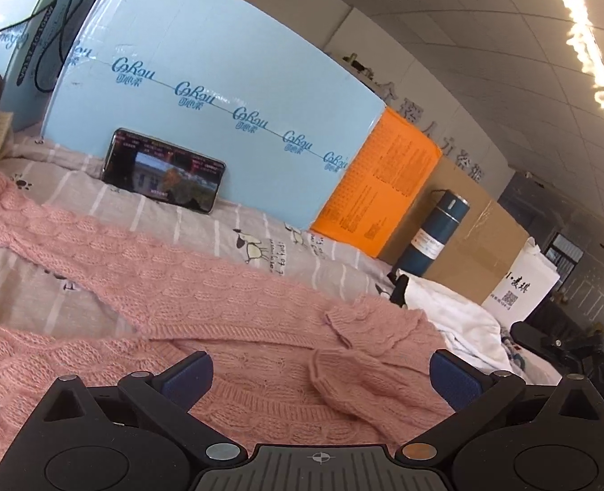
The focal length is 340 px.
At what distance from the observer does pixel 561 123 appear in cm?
277.2

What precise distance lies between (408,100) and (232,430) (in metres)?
5.074

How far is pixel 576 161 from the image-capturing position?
10.624 feet

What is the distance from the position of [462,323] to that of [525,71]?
330.6 cm

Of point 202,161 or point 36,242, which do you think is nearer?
point 36,242

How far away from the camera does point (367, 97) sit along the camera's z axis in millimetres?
513

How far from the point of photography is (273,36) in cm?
38.2

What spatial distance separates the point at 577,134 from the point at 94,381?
4.256m

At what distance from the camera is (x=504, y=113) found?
3.773 meters

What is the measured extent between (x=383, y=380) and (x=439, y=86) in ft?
17.423

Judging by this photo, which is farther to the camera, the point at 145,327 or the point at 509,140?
the point at 509,140

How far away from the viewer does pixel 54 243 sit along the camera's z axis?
0.202 m

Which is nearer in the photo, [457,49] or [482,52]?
[482,52]

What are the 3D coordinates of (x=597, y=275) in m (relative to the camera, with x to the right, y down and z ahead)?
(4.971, 0.384, 4.018)

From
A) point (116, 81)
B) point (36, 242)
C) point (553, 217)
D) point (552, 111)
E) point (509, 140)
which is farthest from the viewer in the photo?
point (553, 217)

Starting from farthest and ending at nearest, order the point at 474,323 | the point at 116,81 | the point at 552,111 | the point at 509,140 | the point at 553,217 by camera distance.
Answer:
the point at 553,217 → the point at 509,140 → the point at 552,111 → the point at 474,323 → the point at 116,81

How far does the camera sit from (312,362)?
250 mm

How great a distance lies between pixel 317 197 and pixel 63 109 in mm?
429

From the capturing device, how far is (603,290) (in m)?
3.805

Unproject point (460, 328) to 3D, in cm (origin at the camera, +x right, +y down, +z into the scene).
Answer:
(28.5, 14.6, 54.3)

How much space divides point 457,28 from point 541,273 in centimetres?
301.1

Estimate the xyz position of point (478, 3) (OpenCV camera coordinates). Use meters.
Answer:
(1.422, -2.095, 1.987)

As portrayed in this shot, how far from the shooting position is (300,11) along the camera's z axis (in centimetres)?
342.3
